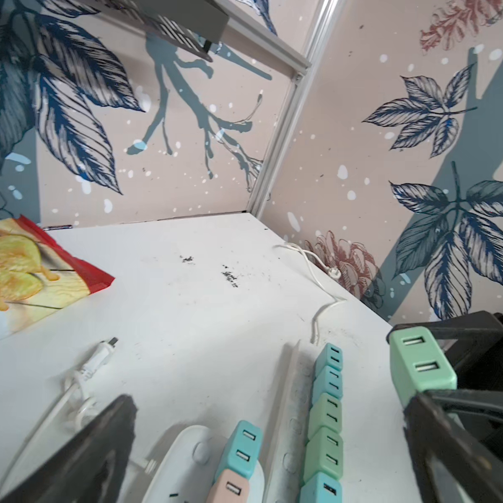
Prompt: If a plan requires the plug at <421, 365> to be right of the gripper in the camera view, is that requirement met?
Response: yes

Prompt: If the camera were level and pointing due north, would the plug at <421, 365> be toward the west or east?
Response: east

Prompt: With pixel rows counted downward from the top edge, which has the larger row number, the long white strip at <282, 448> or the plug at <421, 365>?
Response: the long white strip

